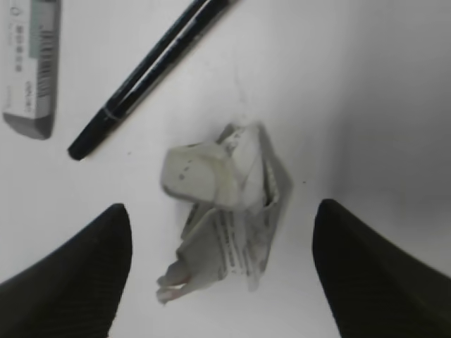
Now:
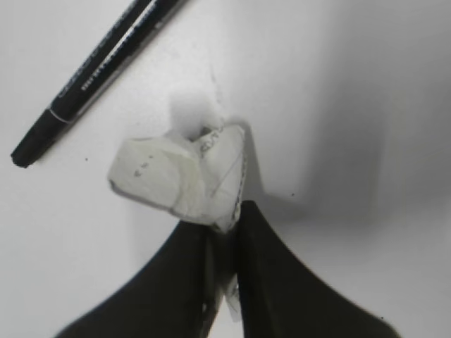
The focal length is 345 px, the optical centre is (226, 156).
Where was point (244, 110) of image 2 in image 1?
[265, 109]
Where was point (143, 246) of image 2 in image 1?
[174, 232]
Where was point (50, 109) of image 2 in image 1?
[104, 108]
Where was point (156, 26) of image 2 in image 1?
[195, 38]
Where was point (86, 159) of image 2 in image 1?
[129, 153]
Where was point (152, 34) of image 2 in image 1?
[191, 45]
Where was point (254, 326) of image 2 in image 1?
on the gripper
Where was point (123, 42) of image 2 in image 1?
[168, 51]
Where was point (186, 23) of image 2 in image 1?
[217, 37]
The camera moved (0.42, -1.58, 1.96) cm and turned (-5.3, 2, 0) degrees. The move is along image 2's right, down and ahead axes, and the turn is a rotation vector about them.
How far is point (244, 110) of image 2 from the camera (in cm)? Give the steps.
In image 1: (265, 109)
Lens distortion: small
Without the rotation = (265, 109) rotated by (5.3, -2, 0) degrees = (253, 76)
Disparity in y = 76 − 110 = -34 px
Pixels from centre = 76 − 156 = -80 px
Depth = (focal length × move down − pixels from centre × move ahead) / disparity = (345 × (-1.58) − (-80) × 1.96) / (-34) = (-545.1 − (-156.8)) / (-34) = -388.3 / (-34) = 11.4 cm
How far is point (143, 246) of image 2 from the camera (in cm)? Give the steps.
In image 1: (174, 232)
Lens distortion: small
Without the rotation = (174, 232) rotated by (5.3, -2, 0) degrees = (163, 199)
Disparity in y = 199 − 246 = -47 px
Pixels from centre = 199 − 156 = 43 px
Depth = (focal length × move down − pixels from centre × move ahead) / disparity = (345 × (-1.58) − 43 × 1.96) / (-47) = (-545.1 − 84.28) / (-47) = -629.38 / (-47) = 13.4 cm
